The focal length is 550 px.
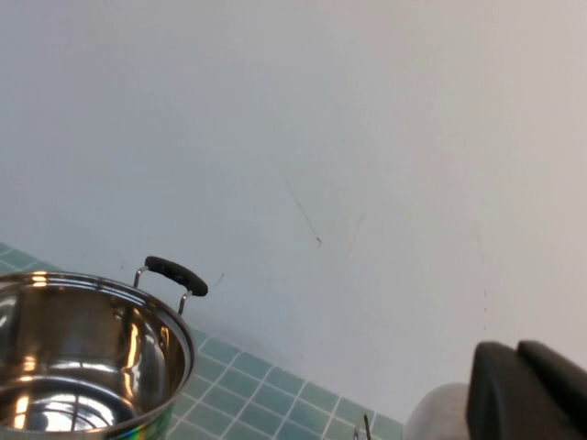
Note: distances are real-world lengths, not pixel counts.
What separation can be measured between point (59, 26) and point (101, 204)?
0.23m

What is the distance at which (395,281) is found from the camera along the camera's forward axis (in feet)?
2.17

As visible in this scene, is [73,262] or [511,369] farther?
[73,262]

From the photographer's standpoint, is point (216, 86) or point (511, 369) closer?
point (511, 369)

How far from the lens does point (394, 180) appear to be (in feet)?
2.04

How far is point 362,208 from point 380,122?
101mm

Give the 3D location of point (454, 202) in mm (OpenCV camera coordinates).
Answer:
(177, -33, 607)

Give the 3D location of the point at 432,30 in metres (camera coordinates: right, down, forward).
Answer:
(0.139, -0.200, 0.556)

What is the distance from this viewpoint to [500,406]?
9.5 cm

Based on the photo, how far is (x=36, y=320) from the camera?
56.0 cm

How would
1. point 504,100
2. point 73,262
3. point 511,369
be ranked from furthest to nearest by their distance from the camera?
point 73,262, point 504,100, point 511,369

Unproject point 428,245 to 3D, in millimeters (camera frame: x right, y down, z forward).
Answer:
(156, 15, 633)

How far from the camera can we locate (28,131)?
745 millimetres

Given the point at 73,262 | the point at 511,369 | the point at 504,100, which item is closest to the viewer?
the point at 511,369

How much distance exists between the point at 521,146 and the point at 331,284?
26.6 cm

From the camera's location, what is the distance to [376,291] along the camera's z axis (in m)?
0.67

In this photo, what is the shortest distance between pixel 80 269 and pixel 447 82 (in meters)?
0.55

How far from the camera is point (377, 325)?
2.253 feet

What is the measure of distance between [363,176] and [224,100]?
18.6 cm

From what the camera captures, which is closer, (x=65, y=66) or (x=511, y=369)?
(x=511, y=369)

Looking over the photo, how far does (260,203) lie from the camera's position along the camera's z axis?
2.236ft

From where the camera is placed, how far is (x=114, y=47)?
2.211 ft

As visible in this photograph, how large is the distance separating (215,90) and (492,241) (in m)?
0.36
